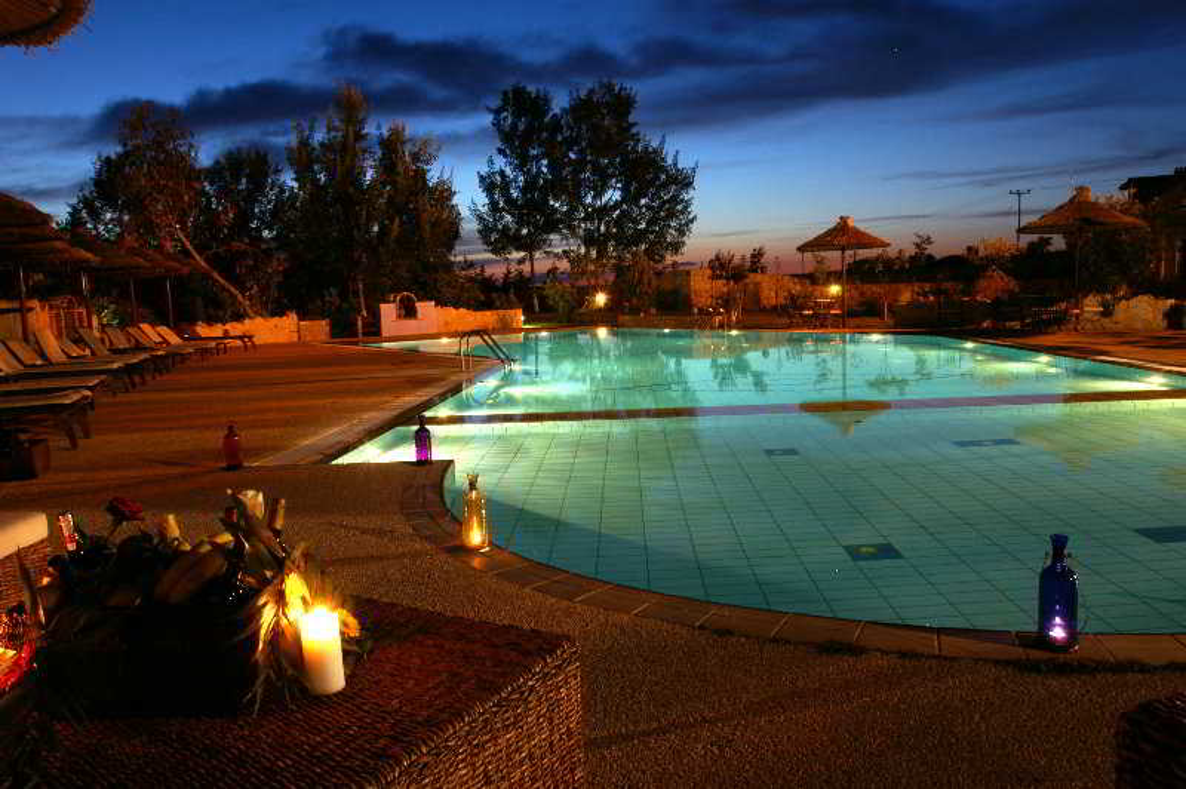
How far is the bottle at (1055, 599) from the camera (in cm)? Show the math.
Endpoints: (1058, 533), (1057, 650)
Actual size ≈ 31.1 cm
Apparent size = √((1058 − 1057)² + (650 − 533)²) = 117 px
Focal length ≈ 820 px
Depth = focal length × actual size ÷ apparent size = 820 × 31.1 ÷ 117 = 218.0 cm
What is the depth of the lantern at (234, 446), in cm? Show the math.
Endpoints: (230, 423), (234, 470)
Actual size ≈ 30.0 cm
Apparent size = √((234 − 230)² + (470 − 423)²) = 47 px
Depth = focal length × actual size ÷ apparent size = 820 × 30.0 ÷ 47 = 523.4 cm
